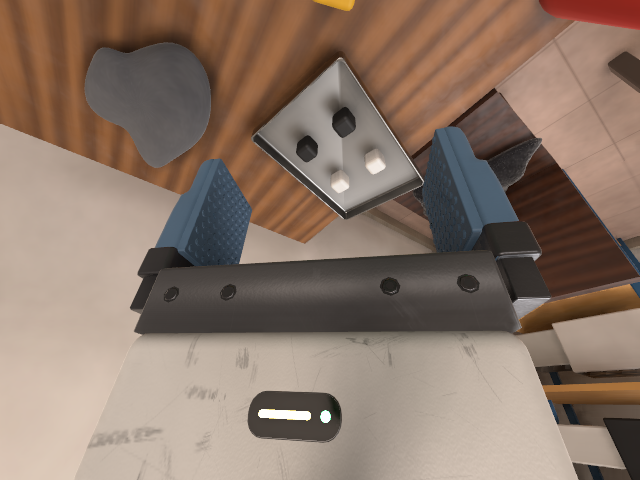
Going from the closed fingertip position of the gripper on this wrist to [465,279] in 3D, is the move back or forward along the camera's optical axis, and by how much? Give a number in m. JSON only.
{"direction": "back", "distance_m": 0.068}

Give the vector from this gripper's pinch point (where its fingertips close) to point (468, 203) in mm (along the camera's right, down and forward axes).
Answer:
(44, 20, -47)

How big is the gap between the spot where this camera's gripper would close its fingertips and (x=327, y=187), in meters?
0.50

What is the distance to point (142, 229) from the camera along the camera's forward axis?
0.95m

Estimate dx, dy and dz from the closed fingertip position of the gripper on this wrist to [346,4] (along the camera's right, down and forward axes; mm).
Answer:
(28, -249, 176)

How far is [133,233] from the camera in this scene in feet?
3.05

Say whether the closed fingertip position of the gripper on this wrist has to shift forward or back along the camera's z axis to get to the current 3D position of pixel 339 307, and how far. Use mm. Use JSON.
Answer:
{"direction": "back", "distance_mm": 65}

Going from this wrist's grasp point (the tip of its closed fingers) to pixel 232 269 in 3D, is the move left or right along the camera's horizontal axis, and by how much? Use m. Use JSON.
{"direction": "left", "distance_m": 0.029}

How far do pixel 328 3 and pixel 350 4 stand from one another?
2.6cm

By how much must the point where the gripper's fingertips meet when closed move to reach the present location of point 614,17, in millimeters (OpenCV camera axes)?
(294, -193, 129)

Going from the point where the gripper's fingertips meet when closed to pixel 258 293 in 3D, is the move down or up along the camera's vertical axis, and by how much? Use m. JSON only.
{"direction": "down", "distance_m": 0.046}

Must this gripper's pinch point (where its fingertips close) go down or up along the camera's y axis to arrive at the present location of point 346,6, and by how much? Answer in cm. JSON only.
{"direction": "up", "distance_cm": 24.9}

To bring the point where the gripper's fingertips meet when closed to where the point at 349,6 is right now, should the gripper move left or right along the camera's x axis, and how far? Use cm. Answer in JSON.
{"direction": "right", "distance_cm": 3.2}

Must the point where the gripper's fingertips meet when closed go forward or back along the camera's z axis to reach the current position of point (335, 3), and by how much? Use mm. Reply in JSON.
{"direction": "forward", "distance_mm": 176}

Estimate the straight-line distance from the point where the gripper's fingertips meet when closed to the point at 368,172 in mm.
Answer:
479

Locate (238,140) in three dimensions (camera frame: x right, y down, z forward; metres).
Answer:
(-0.169, -0.206, 0.527)

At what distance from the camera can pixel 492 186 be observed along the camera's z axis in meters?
0.08

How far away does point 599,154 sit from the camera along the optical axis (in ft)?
4.74
